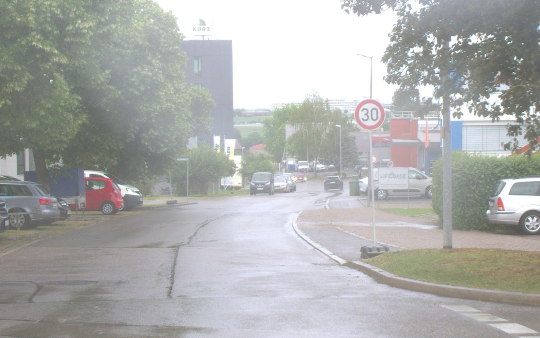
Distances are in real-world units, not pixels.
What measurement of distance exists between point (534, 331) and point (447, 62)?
289 inches

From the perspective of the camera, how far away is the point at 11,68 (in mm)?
25942

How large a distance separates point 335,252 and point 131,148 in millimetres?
22473

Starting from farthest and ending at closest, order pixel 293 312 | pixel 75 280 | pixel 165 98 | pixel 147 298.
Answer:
pixel 165 98, pixel 75 280, pixel 147 298, pixel 293 312

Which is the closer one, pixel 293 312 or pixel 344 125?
pixel 293 312

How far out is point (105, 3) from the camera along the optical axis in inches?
1176

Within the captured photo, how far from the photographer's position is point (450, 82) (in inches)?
696

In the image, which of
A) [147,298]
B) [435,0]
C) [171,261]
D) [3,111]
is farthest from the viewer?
[3,111]

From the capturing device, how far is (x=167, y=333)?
10830 millimetres

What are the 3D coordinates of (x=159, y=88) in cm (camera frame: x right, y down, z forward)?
(-394, -286, 4175)

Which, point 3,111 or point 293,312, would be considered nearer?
point 293,312

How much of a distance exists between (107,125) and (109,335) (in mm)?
33508

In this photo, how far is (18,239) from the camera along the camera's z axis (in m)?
28.5

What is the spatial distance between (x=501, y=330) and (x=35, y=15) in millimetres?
18053

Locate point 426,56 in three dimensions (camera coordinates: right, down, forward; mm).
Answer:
(2425, -1731, 18074)

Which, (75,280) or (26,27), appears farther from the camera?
(26,27)

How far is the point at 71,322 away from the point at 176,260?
9812 mm

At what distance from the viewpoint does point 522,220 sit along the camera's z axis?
98.9 feet

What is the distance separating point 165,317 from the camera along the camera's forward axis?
40.3 ft

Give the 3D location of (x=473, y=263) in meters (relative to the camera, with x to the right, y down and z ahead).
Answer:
(3.13, 1.45, 17.97)

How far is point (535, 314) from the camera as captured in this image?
499 inches

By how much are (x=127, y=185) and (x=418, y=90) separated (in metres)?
35.6

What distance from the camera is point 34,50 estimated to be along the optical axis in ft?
87.0
